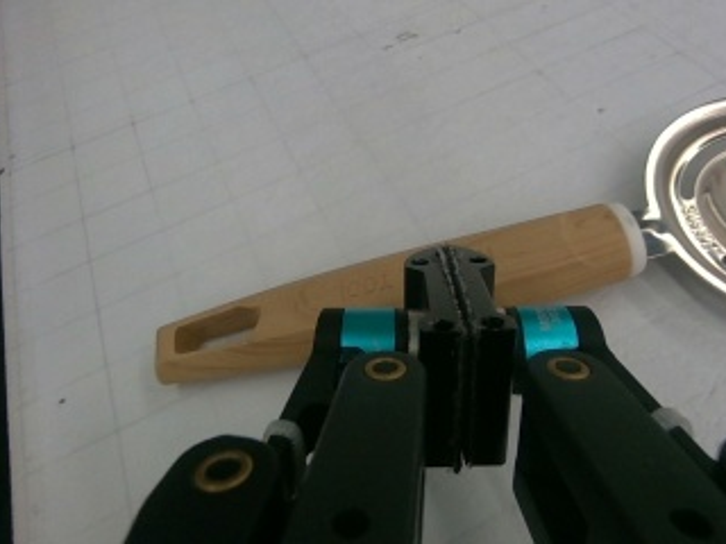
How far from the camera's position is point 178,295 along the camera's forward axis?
147 millimetres

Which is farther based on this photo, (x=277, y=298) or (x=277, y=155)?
(x=277, y=155)

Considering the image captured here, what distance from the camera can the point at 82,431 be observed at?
129 millimetres

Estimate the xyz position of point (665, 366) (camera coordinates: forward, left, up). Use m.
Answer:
(0.111, -0.071, -0.022)

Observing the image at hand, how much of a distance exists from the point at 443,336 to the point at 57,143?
18.7cm

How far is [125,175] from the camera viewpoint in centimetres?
17.9

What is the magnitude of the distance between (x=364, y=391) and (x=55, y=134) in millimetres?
192

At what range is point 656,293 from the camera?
0.397ft

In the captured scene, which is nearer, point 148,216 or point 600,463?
point 600,463

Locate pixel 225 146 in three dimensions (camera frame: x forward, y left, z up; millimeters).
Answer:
(180, 49, 45)

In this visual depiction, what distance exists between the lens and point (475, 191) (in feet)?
0.489

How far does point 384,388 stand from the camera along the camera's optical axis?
6.4 cm

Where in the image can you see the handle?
[391,302]

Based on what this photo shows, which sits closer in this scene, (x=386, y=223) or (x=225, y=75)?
(x=386, y=223)

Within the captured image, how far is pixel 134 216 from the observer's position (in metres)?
0.168

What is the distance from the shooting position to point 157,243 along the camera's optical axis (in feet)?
0.524

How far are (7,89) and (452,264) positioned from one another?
8.90 inches

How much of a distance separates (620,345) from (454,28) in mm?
143
